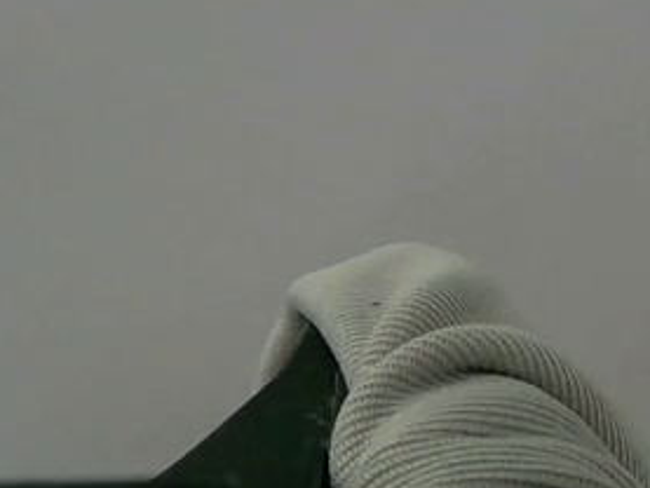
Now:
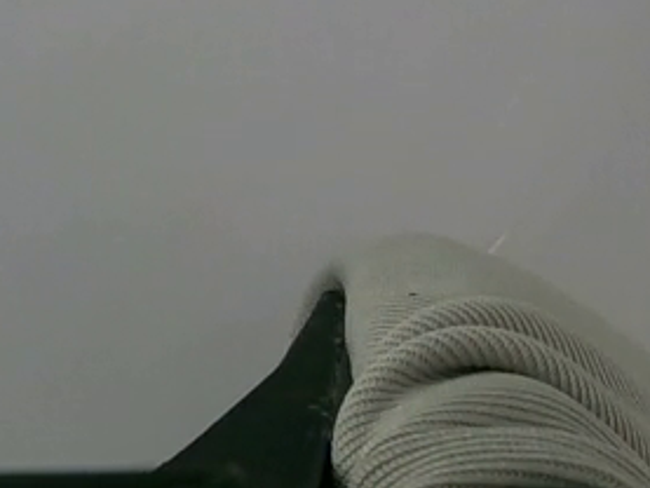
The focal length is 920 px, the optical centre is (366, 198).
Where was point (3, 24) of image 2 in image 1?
[520, 32]
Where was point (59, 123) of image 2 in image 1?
[536, 99]
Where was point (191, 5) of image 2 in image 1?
[610, 42]
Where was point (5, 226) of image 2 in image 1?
[501, 155]
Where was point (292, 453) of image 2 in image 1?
on the gripper
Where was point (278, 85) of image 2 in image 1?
[648, 104]
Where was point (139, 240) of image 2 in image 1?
[562, 184]
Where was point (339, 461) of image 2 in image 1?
on the gripper
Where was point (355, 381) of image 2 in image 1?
on the gripper
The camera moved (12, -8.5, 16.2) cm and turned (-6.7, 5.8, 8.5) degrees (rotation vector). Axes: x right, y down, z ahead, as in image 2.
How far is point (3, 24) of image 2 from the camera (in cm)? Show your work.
Same point in image 1: (520, 32)
Lens distortion: small
Corrected for the turn = (520, 32) rotated by (6.7, -5.8, -8.5) degrees = (394, -94)
Parallax in x = 394 − 3 = 391 px
Pixels from centre = 394 − 366 = 28 px
Depth = (focal length × move right − pixels from centre × move ahead) ÷ parallax = (920 × 12 − 28 × 16.2) ÷ 391 = (11040 − 453.6) ÷ 391 = 10586.4 ÷ 391 = 27.1 cm
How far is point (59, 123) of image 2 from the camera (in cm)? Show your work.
Same point in image 1: (536, 99)
Lens distortion: small
Corrected for the turn = (536, 99) rotated by (6.7, -5.8, -8.5) degrees = (419, -27)
Parallax in x = 419 − 59 = 360 px
Pixels from centre = 419 − 366 = 53 px
Depth = (focal length × move right − pixels from centre × move ahead) ÷ parallax = (920 × 12 − 53 × 16.2) ÷ 360 = (11040 − 858.6) ÷ 360 = 10181.4 ÷ 360 = 28.3 cm
